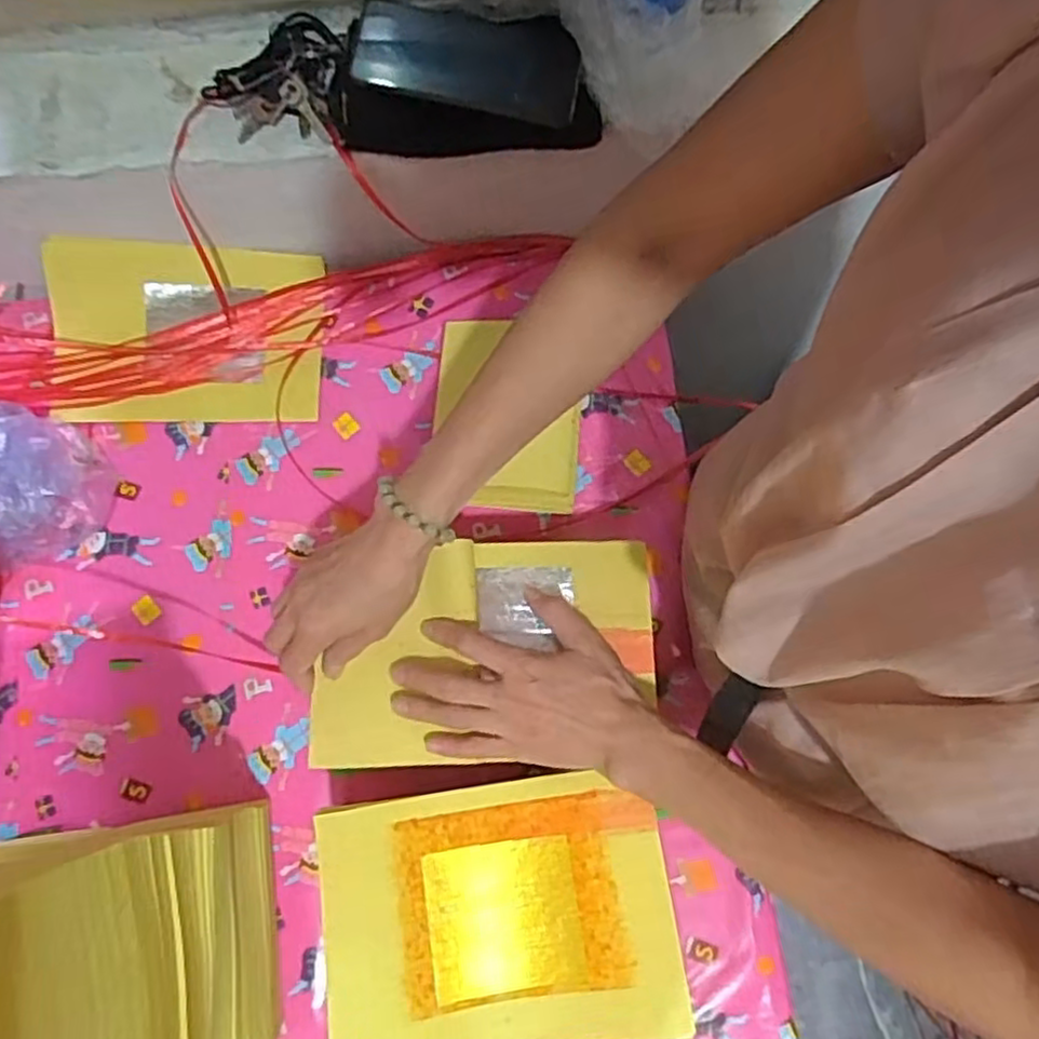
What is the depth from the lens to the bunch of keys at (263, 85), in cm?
57.0
